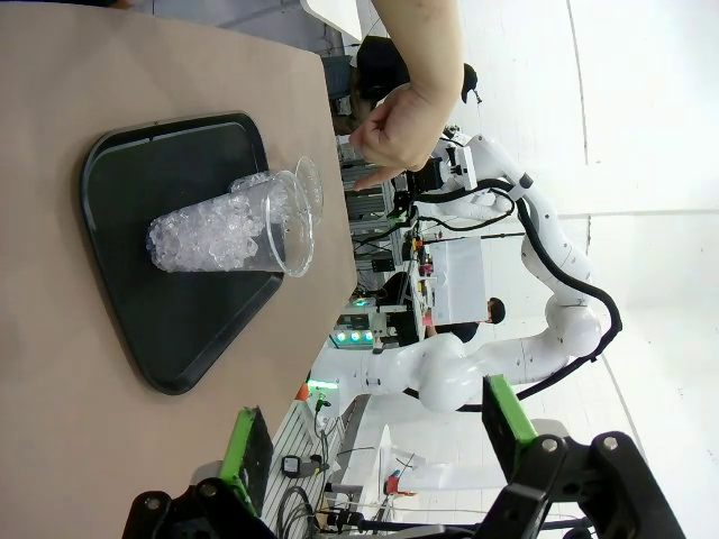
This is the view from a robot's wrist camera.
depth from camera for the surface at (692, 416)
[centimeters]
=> 257.5
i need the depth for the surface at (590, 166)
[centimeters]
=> 368.4
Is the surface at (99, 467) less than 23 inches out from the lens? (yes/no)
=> yes
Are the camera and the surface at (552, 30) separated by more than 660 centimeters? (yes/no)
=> no
